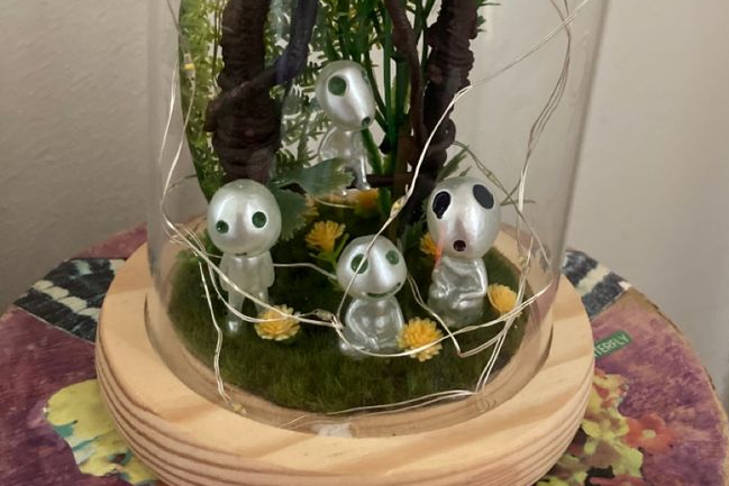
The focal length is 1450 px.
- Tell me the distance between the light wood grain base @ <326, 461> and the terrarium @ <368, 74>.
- 9.6 centimetres
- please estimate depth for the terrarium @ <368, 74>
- 36.2 centimetres
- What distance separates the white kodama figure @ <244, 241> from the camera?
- 34.2 centimetres
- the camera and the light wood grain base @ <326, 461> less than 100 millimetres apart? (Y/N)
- N
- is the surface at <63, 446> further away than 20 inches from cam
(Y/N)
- N
